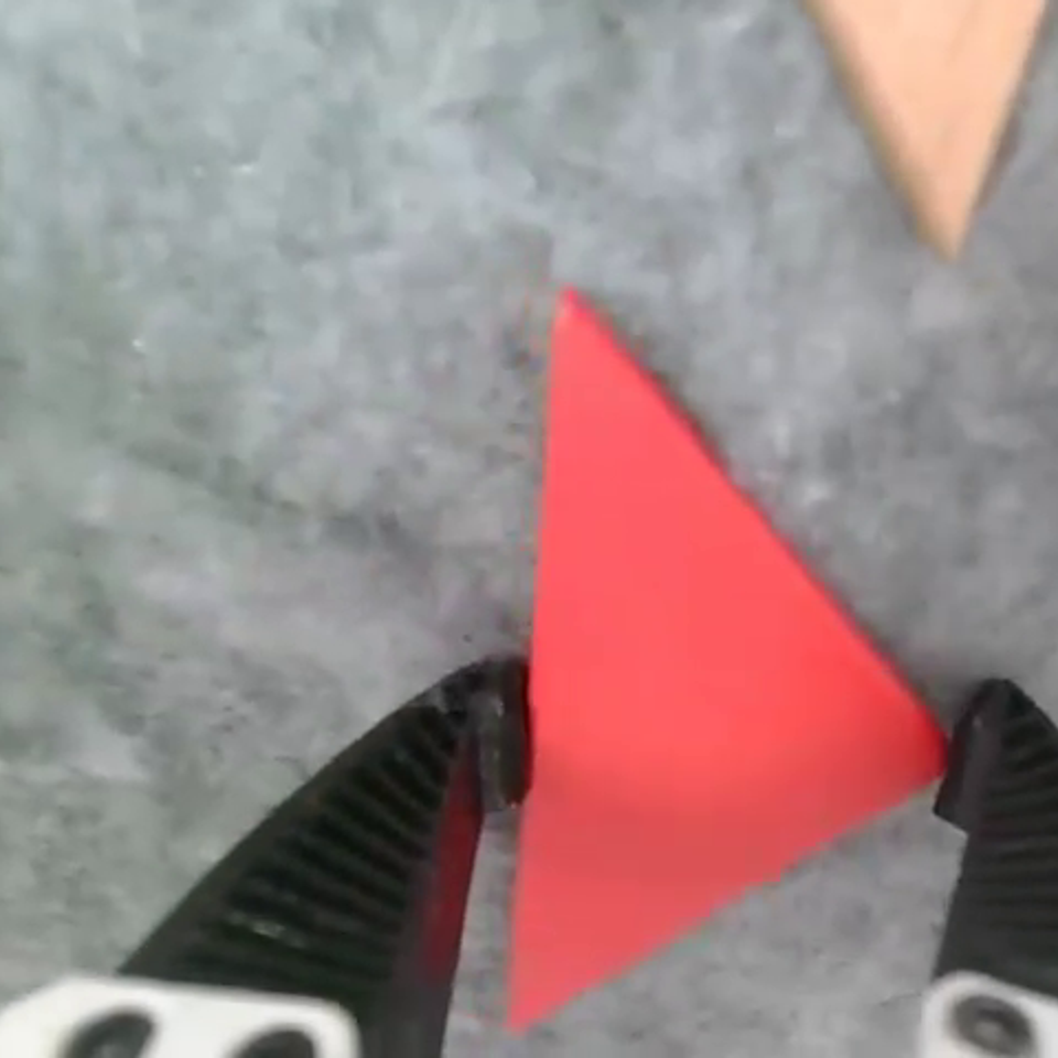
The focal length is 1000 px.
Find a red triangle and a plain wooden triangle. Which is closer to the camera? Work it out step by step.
Red triangle: pixel (719, 717), depth ≈ 12.9 cm
Plain wooden triangle: pixel (935, 67), depth ≈ 9.5 cm
Compare the depths: 9.5 < 12.9
Closer: plain wooden triangle
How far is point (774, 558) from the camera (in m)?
0.120
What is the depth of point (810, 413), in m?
0.115
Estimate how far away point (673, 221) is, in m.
0.104
